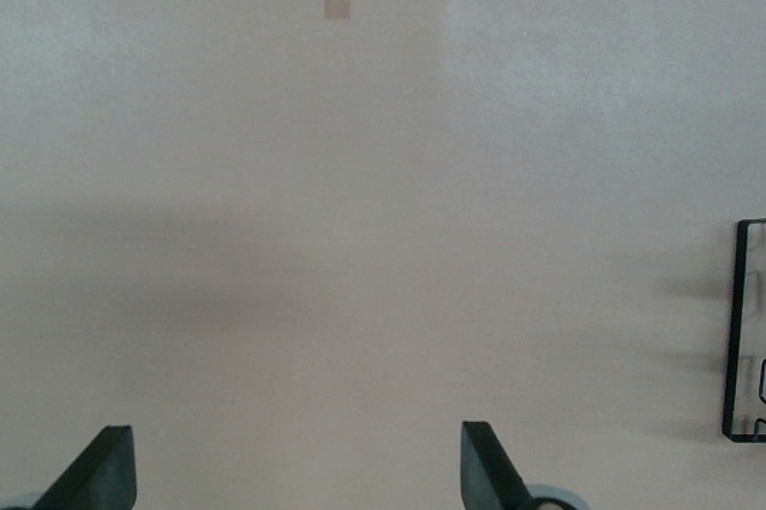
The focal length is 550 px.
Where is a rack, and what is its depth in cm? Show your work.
Location: (756, 348)
Edge pixels: (754, 220), (754, 442)
Size in pixels = 442 - 220 = 222 px
Real size ≈ 22.7 cm
Distance from the camera = focal length * real size / size in pixels = 550 * 22.7 / 222 = 56.2 cm
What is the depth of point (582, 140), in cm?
52.3
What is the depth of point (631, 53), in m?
0.508
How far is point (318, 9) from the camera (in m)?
0.517
